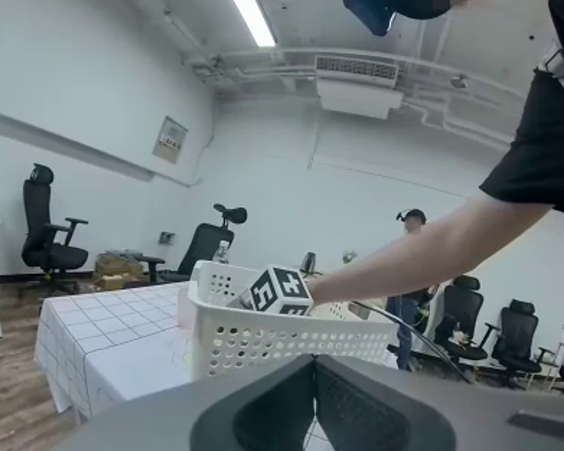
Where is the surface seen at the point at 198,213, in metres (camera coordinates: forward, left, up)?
(3.345, 1.302, 0.193)

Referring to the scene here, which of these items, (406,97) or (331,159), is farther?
(331,159)

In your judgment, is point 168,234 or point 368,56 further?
point 168,234

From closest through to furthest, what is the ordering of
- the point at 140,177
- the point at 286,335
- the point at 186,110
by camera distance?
the point at 286,335, the point at 140,177, the point at 186,110

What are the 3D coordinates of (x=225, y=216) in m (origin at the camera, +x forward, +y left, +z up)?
(1.770, 0.457, 0.074)

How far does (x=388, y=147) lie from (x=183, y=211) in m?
3.175

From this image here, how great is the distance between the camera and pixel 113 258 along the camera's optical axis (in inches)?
90.46

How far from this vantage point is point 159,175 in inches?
113.87

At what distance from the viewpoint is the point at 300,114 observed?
3.049m

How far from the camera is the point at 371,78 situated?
6.651 feet

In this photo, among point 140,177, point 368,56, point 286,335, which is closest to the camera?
point 286,335

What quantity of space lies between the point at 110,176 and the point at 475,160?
14.769ft

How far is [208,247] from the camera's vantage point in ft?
5.526

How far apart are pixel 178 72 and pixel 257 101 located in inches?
49.42

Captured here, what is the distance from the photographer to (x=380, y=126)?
2.662m

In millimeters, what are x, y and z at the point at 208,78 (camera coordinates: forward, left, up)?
(3006, 1146, 2245)

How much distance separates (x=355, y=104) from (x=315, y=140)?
71.1cm

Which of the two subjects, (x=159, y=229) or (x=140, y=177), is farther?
(x=159, y=229)

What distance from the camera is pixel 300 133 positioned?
9.856 ft

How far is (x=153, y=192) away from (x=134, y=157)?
1.819 ft

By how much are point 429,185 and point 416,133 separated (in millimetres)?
743

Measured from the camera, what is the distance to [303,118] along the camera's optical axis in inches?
119.02

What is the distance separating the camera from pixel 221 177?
3.305m
